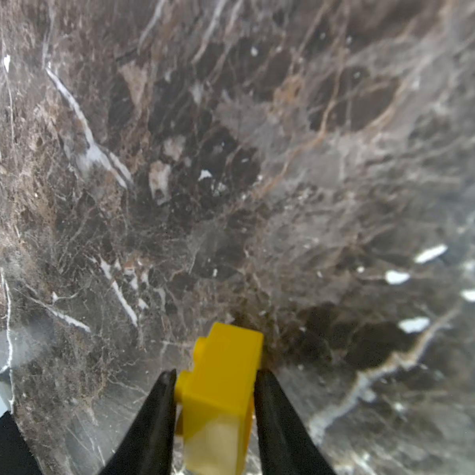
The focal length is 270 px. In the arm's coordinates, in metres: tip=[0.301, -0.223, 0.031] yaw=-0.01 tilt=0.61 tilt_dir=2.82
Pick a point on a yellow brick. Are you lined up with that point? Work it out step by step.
Yellow brick: at (220, 394)
Going straight down, the gripper lands at: (211, 381)
Offset right in the picture: about 0.010 m
Offset up in the picture: about 0.008 m (measured parallel to the ground, though from here the point appears below the landing spot)
Picture right, in the arm's axes = (cos(yaw), sin(yaw)) = (cos(-0.01), sin(-0.01)) = (1.000, -0.010)
Picture up, in the arm's axes = (-sin(yaw), cos(yaw)) = (0.010, 1.000)
Move = offset right * picture right + offset up * picture up = 0.010 * (1.000, -0.010) + 0.008 * (0.010, 1.000) = (0.010, 0.008) m
Goal = tip + move = (0.301, -0.223) + (0.010, 0.008) = (0.311, -0.215) m
Distance to move = sqrt(0.010^2 + 0.008^2) = 0.013 m
Lined up (within 0.02 m)? 0.013 < 0.02, so yes
